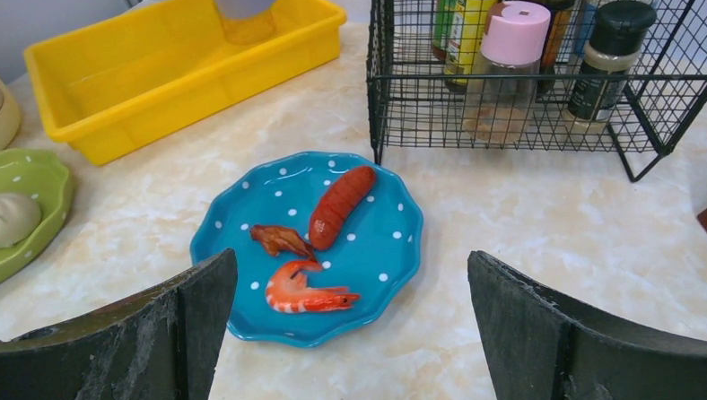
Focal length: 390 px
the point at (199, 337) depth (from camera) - 11.3 cm
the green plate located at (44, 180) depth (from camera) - 42.5 cm
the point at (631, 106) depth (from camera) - 37.8 cm
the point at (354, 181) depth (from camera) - 35.0 cm
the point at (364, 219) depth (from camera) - 35.1 cm
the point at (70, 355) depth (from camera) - 6.3 cm
